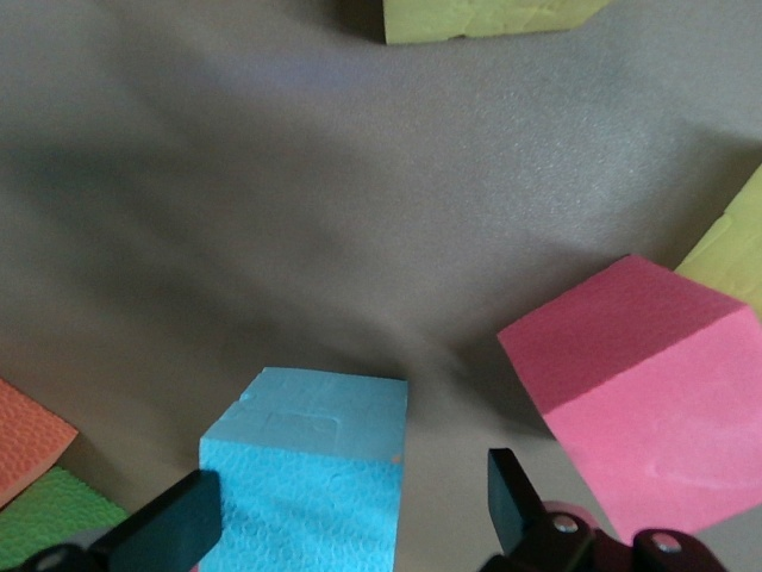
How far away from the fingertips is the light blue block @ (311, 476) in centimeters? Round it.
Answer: 3 centimetres
